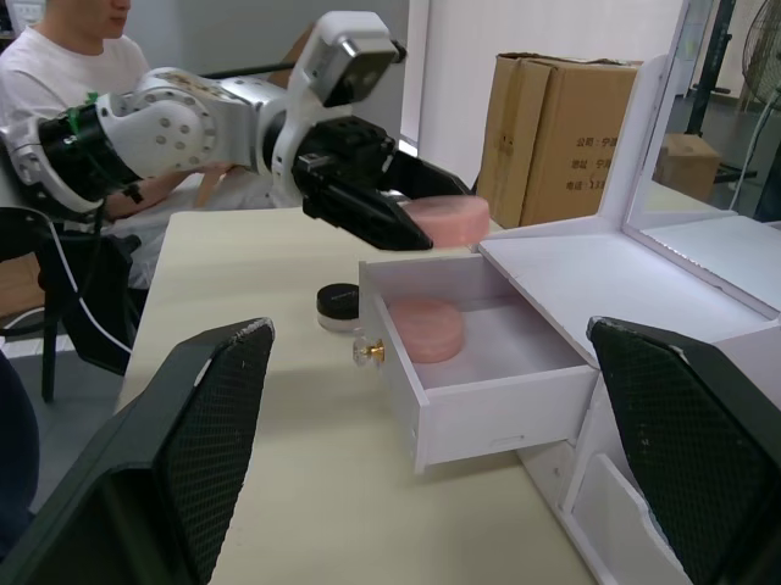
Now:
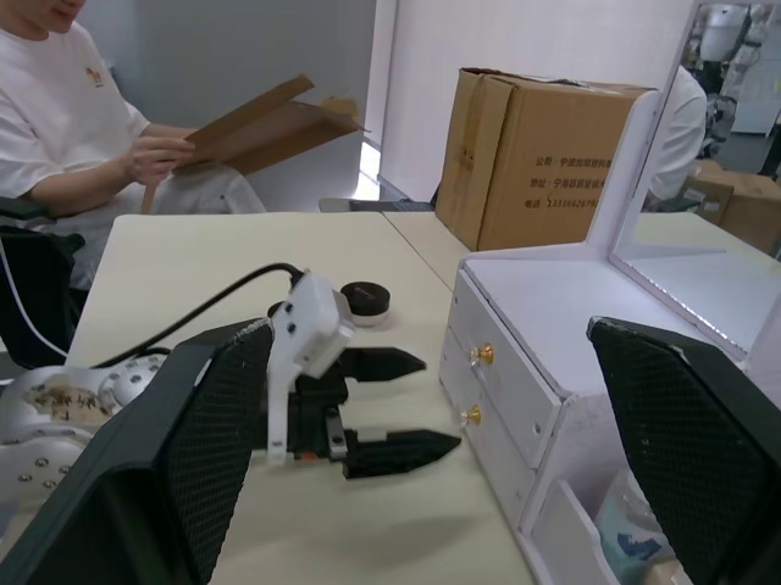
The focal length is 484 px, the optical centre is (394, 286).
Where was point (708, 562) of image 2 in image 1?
on the gripper
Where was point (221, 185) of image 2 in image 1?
[266, 185]
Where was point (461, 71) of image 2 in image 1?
[498, 57]
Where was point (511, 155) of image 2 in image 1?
[551, 137]
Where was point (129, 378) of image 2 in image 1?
hidden
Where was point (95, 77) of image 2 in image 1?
hidden
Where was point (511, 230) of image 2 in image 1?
[553, 215]
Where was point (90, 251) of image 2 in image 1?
[147, 251]
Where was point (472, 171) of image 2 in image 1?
[511, 156]
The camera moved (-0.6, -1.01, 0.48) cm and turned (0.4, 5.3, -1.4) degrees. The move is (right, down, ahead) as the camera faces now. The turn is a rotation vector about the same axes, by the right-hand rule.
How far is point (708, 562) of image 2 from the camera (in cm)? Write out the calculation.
In image 1: it moves with the camera, so can't triangulate
Estimated depth ~ 6.8 cm
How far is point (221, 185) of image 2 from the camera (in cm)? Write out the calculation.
In image 1: (266, 185)
Lens distortion: small
Without the rotation = (266, 185) rotated by (-0.4, -5.3, 1.4) degrees = (220, 182)
Parallax in y = 182 - 185 = -3 px, too small to triangulate
Estimated depth ~ 99.5 cm
